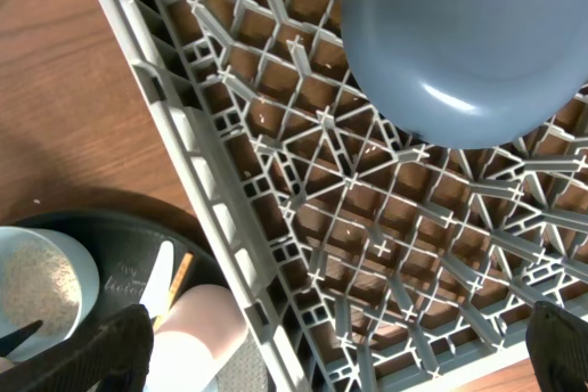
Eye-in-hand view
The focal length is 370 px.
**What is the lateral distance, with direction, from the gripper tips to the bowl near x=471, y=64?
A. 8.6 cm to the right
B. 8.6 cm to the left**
A

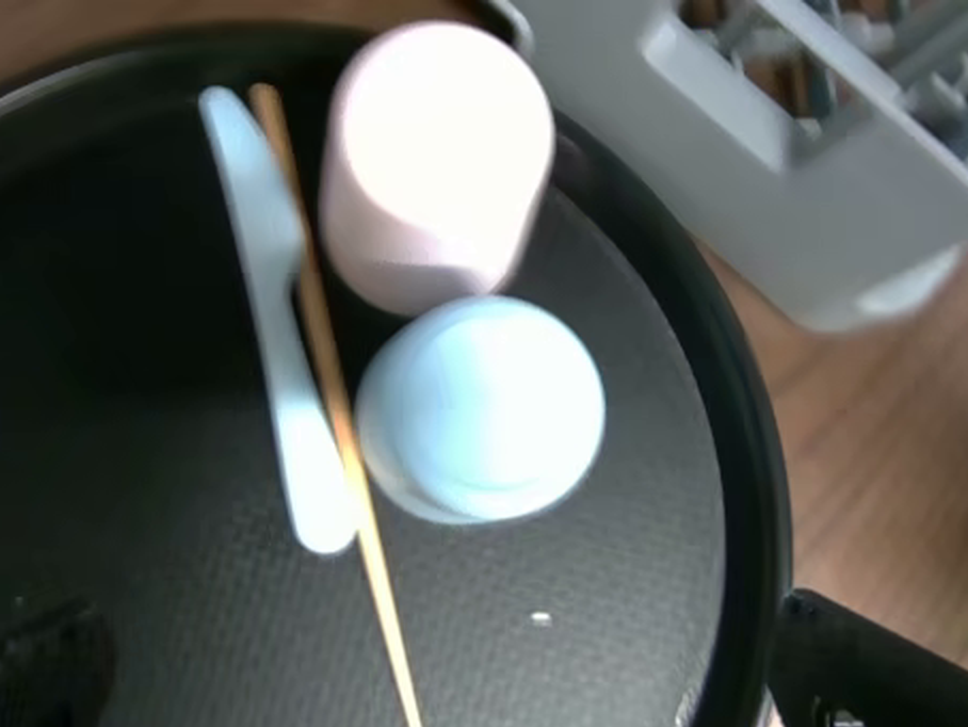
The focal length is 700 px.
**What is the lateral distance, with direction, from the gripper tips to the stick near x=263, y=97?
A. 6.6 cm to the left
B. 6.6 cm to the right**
A

